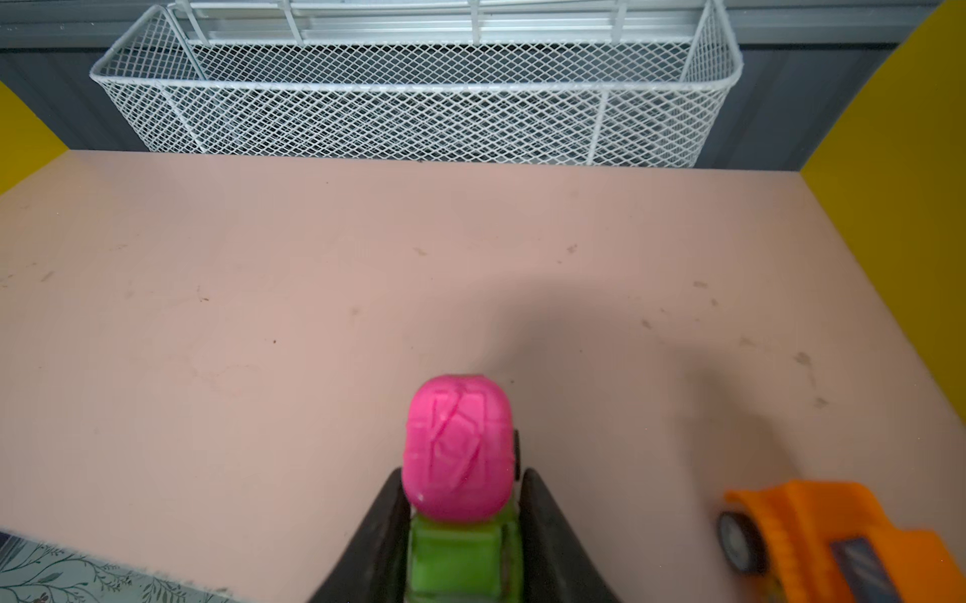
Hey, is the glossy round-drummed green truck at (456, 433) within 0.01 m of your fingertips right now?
No
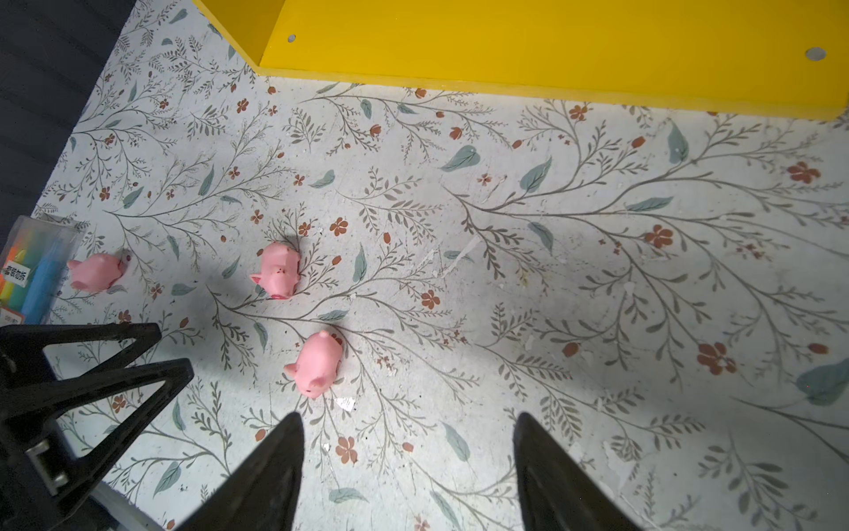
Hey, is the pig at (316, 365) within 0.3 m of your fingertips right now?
Yes
